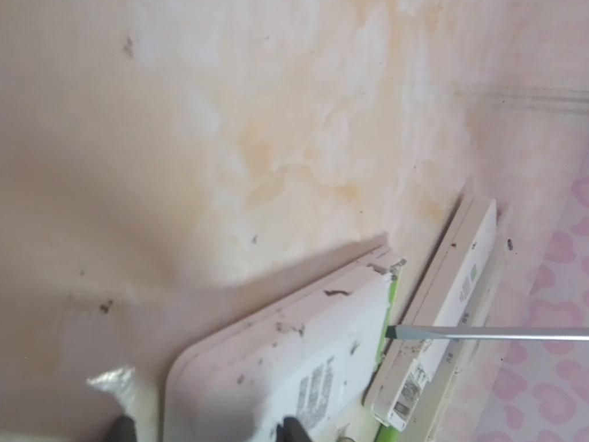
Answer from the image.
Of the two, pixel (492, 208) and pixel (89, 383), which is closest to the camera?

Pretty sure it's pixel (89, 383).

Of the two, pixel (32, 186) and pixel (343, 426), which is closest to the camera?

Pretty sure it's pixel (32, 186).

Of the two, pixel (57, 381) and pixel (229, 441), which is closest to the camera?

Pretty sure it's pixel (57, 381).

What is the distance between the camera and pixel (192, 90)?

Around 80 millimeters.

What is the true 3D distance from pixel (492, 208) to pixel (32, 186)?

approx 258 millimeters

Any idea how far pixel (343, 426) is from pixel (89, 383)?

Around 171 millimeters.

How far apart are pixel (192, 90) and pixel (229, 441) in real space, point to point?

Roughly 78 millimeters in a straight line.

